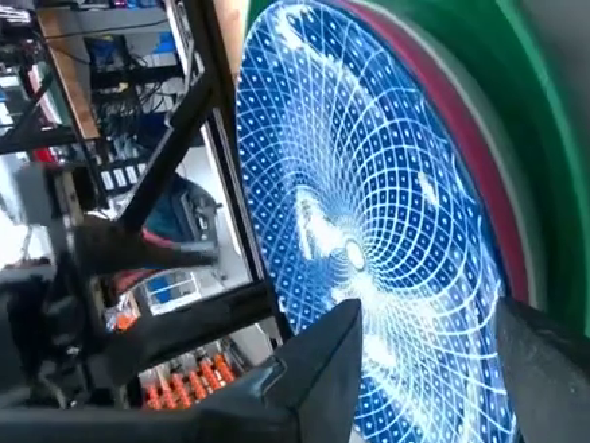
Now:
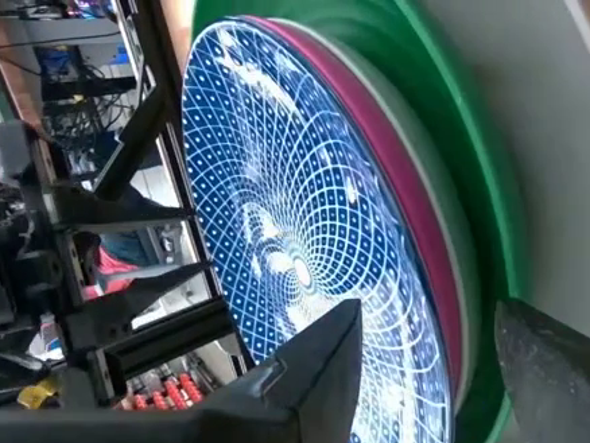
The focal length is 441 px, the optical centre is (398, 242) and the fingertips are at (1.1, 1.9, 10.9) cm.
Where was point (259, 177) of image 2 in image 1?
[313, 158]
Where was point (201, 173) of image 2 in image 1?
[252, 155]
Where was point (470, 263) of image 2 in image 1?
[540, 248]
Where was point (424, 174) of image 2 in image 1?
[500, 153]
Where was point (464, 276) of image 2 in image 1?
[534, 260]
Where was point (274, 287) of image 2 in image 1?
[323, 270]
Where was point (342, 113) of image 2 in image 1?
[417, 88]
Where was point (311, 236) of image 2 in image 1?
[368, 218]
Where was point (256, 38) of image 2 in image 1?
[323, 14]
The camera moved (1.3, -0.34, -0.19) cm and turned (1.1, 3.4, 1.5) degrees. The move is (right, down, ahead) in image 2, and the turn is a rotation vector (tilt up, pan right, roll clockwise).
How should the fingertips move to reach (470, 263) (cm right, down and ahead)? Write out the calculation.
Match in image 1: (540, 248)
Lens distortion: small
With the camera's turn undone = (540, 248) rotated by (-1.1, -3.4, -1.5) degrees = (512, 253)
Shift in x = 512 − 470 = 42 px
Pixels from centre = 512 − 398 = 114 px
Depth = (focal length × move right − pixels from centre × move ahead) / shift = (441 × 1.3 − 114 × (-0.19)) / 42 = (573.3 − (-21.66)) / 42 = 594.96 / 42 = 14.2 cm
Right of the camera = (x − centre x) × depth / focal length = (470 − 398) × 14.2 / 441 = 2.3 cm
Down from the camera = (y − centre y) × depth / focal length = (263 − 242) × 14.2 / 441 = 0.7 cm
From the fingertips = (right, down, depth) − fingertips = (2.3, 0.7, 14.2) − (1.1, 1.9, 10.9) = (1.2, -1.2, 3.3) cm
Would the fingertips close on that exact spot? no
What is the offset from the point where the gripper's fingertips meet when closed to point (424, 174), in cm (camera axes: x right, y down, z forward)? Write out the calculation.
Match in image 1: (500, 153)
Lens distortion: small
With the camera's turn undone = (500, 153) rotated by (-1.1, -3.4, -1.5) degrees = (470, 161)
Shift in x = 470 − 424 = 46 px
Pixels from centre = 470 − 398 = 72 px
Depth = (focal length × move right − pixels from centre × move ahead) / shift = (441 × 1.3 − 72 × (-0.19)) / 46 = (573.3 − (-13.68)) / 46 = 586.98 / 46 = 12.8 cm
Right of the camera = (x − centre x) × depth / focal length = (424 − 398) × 12.8 / 441 = 0.8 cm
Down from the camera = (y − centre y) × depth / focal length = (174 − 242) × 12.8 / 441 = -2.0 cm
From the fingertips = (right, down, depth) − fingertips = (0.8, -2.0, 12.8) − (1.1, 1.9, 10.9) = (-0.3, -3.9, 1.9) cm
Would the fingertips close on that exact spot? no
